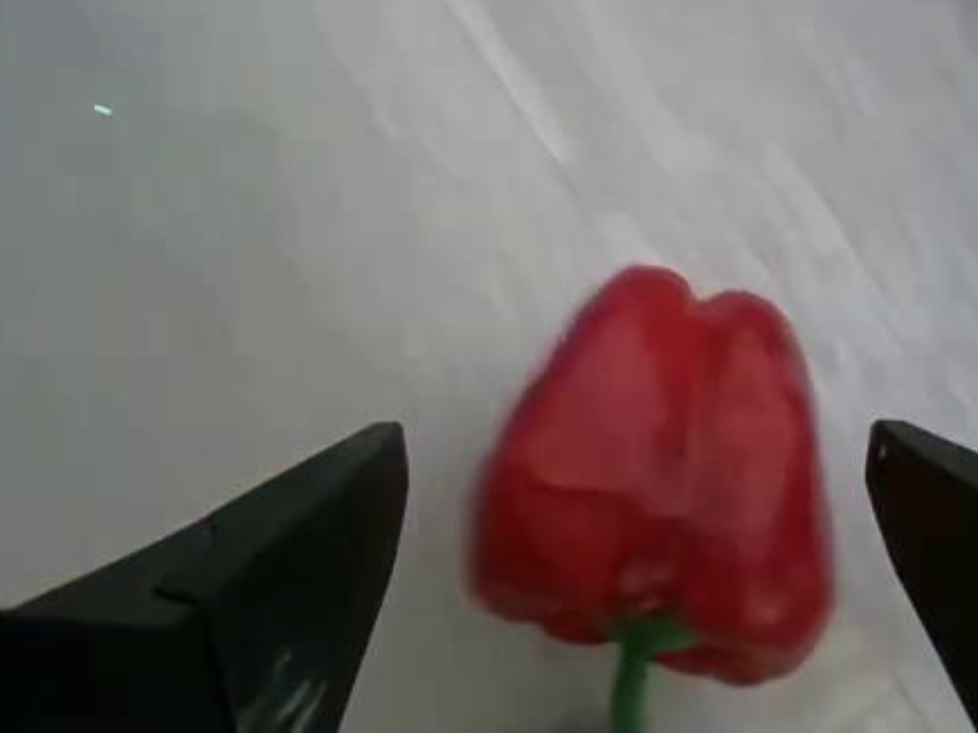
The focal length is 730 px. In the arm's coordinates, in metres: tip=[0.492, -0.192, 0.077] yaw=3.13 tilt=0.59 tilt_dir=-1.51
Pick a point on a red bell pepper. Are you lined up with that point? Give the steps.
Red bell pepper: at (657, 482)
Where the gripper would land: (636, 462)
Gap right in the image: about 0.004 m
Gap up in the image: about -0.004 m
Image right, in the arm's axes = (cos(yaw), sin(yaw)) = (cos(3.13), sin(3.13)) = (-1.000, 0.012)
Image up, in the arm's axes = (-sin(yaw), cos(yaw)) = (-0.012, -1.000)
Move = gap right * image right + gap up * image up = 0.004 * (-1.000, 0.012) + (-0.004) * (-0.012, -1.000) = (-0.004, 0.004) m
Target = tip + move = (0.492, -0.192) + (-0.004, 0.004) = (0.488, -0.188) m
Length of the move = sqrt((-0.004)^2 + 0.004^2) = 0.006 m
Lined up (within 0.02 m)? 0.006 < 0.02, so yes
